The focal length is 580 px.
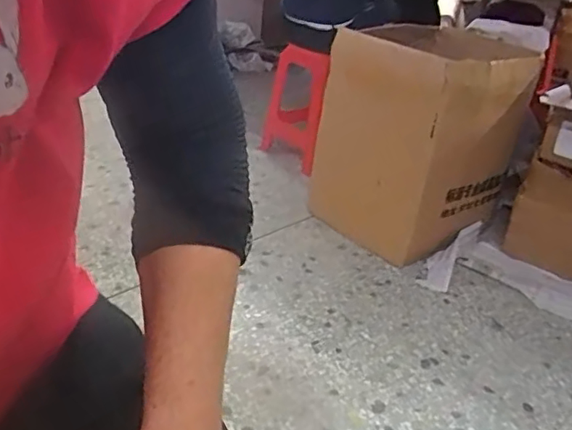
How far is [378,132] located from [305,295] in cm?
54.2

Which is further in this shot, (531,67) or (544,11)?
(544,11)

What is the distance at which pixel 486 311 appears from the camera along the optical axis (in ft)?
5.020

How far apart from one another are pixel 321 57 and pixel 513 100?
2.205 feet

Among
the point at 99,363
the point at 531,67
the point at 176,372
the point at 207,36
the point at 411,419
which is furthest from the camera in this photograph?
the point at 531,67

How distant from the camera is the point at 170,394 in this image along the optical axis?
0.284 m

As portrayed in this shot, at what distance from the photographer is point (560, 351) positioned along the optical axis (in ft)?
4.704

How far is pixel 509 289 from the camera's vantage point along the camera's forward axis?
1629 millimetres

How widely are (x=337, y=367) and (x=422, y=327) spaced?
293 mm

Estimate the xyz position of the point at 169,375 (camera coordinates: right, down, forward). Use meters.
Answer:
(-0.059, 0.081, 0.290)

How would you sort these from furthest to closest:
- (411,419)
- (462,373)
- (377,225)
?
(377,225) → (462,373) → (411,419)

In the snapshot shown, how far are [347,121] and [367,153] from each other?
0.135 metres

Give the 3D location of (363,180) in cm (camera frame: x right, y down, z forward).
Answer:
(23.8, -10.6, 176.7)

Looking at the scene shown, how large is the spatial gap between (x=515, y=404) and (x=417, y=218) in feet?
1.830

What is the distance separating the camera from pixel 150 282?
1.062ft

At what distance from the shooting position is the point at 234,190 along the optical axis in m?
0.343

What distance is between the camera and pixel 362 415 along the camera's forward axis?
1.168 meters

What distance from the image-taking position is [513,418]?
121.0 cm

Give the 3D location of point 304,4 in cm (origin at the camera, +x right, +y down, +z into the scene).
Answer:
(6.4, -73.1, 200.1)

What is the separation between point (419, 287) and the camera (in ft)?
5.269

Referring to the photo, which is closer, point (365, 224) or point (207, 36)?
point (207, 36)

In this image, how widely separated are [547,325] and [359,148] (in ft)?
2.373

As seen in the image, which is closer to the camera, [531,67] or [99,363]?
[99,363]
